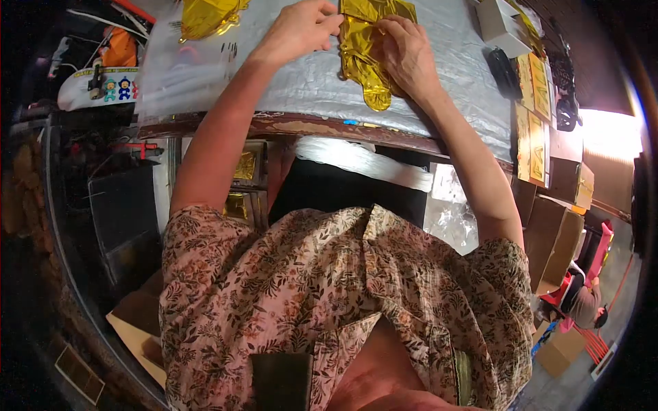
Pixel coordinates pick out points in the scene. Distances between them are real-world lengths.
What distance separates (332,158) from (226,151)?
10.71 inches

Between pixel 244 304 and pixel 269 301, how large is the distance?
2.8 centimetres

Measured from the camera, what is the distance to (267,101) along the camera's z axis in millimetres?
273

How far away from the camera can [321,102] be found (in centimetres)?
27.5

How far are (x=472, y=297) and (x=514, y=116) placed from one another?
1.238 feet

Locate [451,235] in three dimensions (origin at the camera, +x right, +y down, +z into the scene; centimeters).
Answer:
(78.0, 18.6, 112.4)

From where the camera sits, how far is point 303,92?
27.5 cm

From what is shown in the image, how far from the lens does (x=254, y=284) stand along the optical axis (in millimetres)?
206

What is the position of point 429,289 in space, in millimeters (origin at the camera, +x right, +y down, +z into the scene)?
(128, 102, 220)

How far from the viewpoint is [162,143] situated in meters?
0.85

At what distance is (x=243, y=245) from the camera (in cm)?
27.2

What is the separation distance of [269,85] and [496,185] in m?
0.36

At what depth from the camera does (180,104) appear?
0.878ft

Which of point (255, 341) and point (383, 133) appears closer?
point (255, 341)

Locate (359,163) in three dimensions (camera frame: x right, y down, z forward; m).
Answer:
(0.080, -0.094, 0.471)

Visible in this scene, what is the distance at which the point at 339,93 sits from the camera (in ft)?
0.91

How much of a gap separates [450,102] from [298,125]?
0.22 meters

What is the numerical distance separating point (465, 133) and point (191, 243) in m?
0.37

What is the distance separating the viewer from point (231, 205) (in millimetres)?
806
